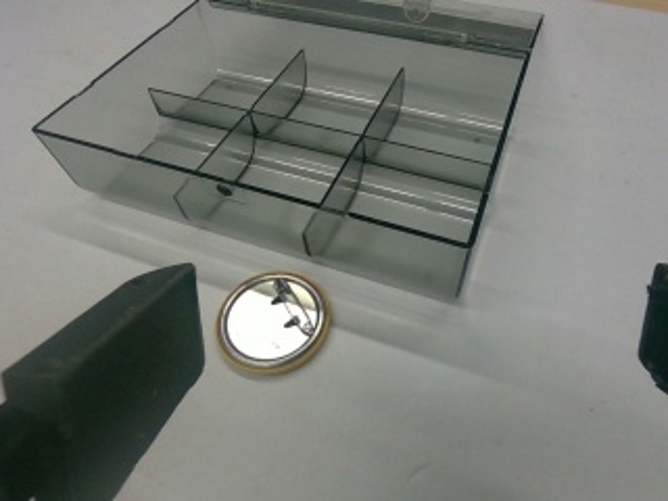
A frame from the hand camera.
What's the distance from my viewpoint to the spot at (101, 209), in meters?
Its depth is about 0.227 meters.
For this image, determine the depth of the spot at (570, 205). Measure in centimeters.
About 20.1 centimeters.
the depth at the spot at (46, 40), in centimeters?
33.2 centimeters from the camera.
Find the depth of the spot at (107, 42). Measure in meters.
Looks like 0.325 meters.
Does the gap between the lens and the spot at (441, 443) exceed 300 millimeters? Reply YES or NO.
NO.
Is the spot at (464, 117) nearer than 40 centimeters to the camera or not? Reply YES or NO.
YES.
